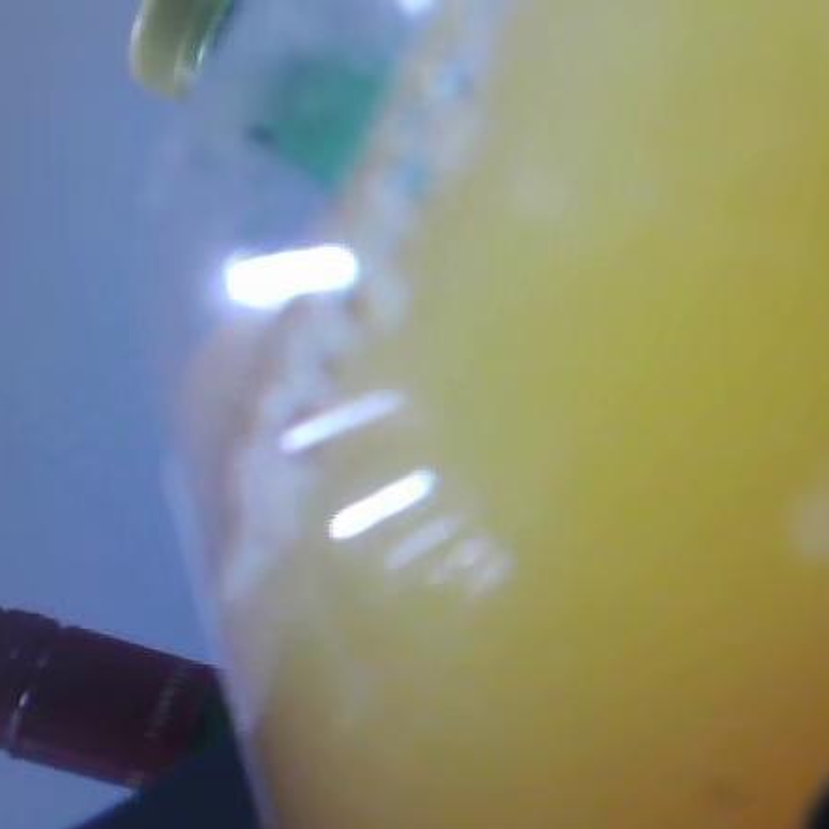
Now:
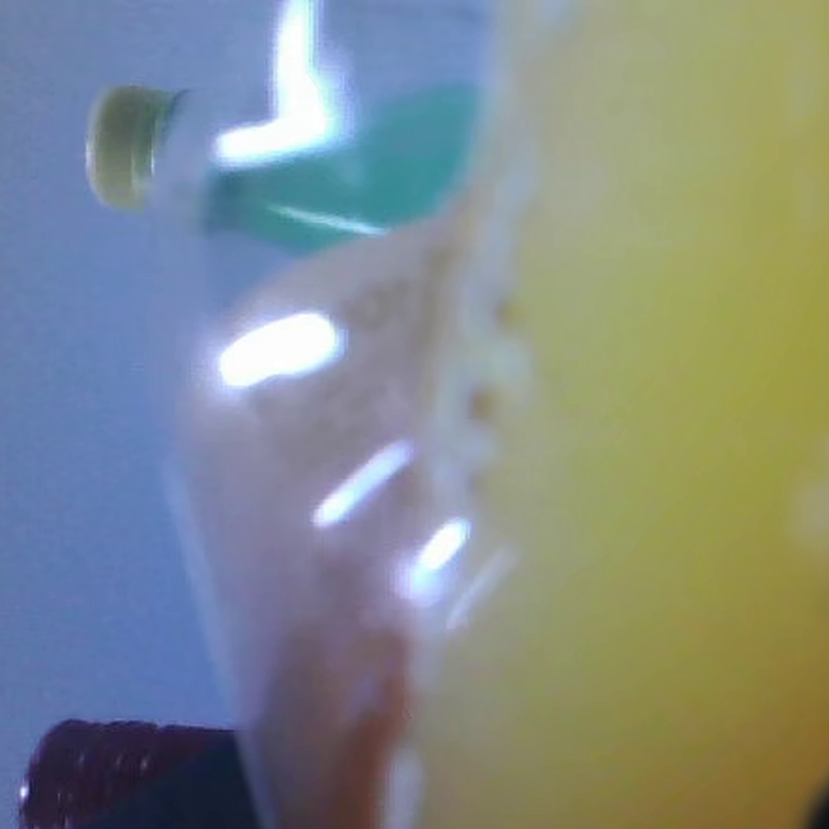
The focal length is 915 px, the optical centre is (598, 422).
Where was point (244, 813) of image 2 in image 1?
on the gripper
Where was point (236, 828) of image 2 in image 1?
on the gripper
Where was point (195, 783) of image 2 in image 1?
on the gripper
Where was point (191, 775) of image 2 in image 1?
on the gripper
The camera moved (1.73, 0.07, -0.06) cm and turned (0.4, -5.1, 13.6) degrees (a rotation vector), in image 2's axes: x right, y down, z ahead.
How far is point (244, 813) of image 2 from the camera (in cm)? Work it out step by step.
Same point in image 1: it moves with the camera, so can't triangulate
Estimated depth ≈ 7.1 cm
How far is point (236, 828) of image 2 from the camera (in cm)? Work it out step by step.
Same point in image 1: it moves with the camera, so can't triangulate
Estimated depth ≈ 6.9 cm
